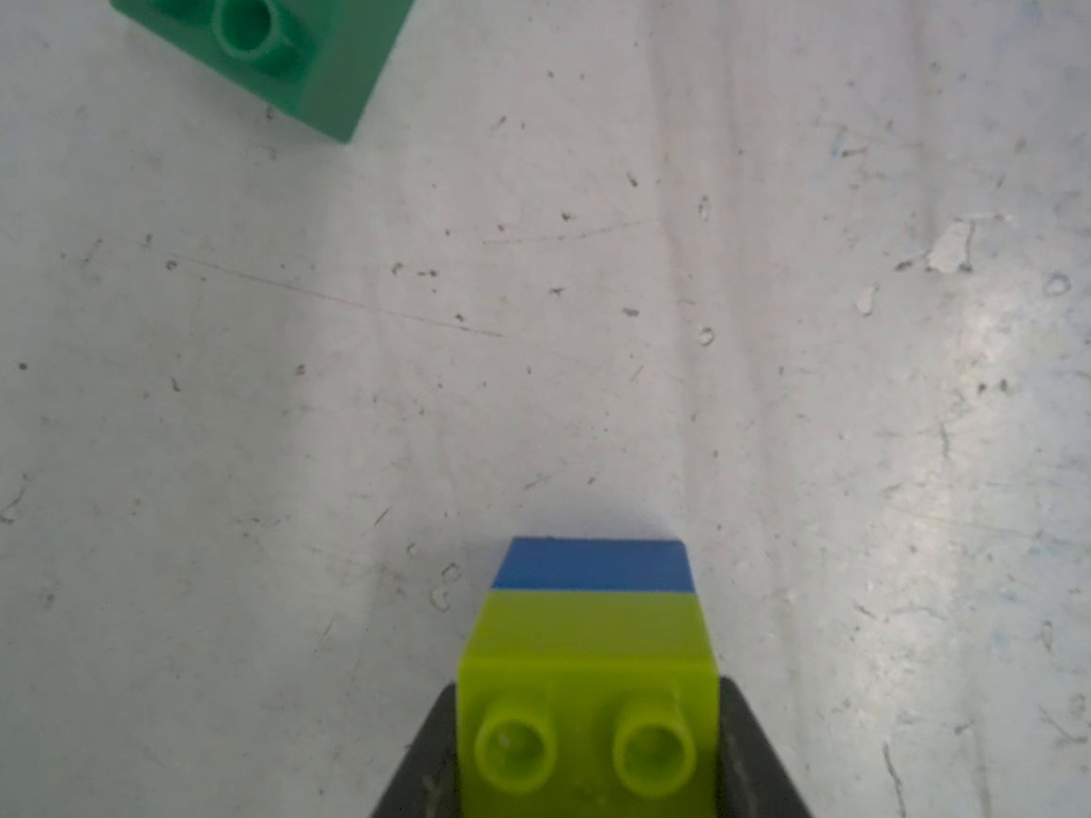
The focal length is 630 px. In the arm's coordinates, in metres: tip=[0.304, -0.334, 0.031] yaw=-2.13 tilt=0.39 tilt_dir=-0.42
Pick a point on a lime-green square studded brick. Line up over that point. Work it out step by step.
Lime-green square studded brick: at (590, 672)
Where the gripper would land: (582, 707)
Gap right in the picture ≈ 0.003 m
Gap up in the picture ≈ 0.018 m
Picture right, in the arm's axes = (cos(yaw), sin(yaw)) = (cos(-2.13), sin(-2.13)) = (-0.531, -0.848)
Picture up, in the arm's axes = (-sin(yaw), cos(yaw)) = (0.848, -0.531)
Move = gap right × picture right + gap up × picture up = 0.003 × (-0.531, -0.848) + 0.018 × (0.848, -0.531) = (0.014, -0.012) m
Target = tip + move = (0.304, -0.334) + (0.014, -0.012) = (0.318, -0.346) m
Length of the move = √(0.014² + (-0.012)²) = 0.018 m
Lined up before the move (within 0.02 m)? 0.018 < 0.02, so yes
